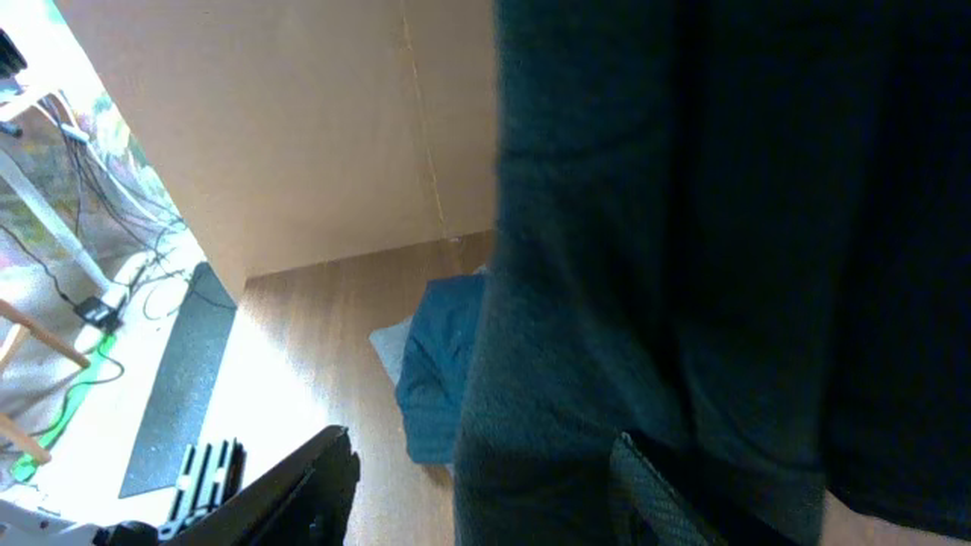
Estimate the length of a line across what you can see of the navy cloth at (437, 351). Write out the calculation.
Actual span ≈ 23.6 cm
Endpoints: (417, 461), (451, 278)
Span in pixels = √((451 - 417)² + (461 - 278)²) = 186 px
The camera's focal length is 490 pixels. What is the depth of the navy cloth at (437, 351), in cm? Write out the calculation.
Depth = focal length × actual span / span in pixels = 490 × 23.6 / 186 = 62.2 cm
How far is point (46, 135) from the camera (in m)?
1.880
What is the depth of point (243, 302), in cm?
81.7
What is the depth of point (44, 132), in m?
1.875
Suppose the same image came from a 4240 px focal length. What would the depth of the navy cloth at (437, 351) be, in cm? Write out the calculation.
Depth = focal length × actual span / span in pixels = 4240 × 23.6 / 186 = 538.0 cm
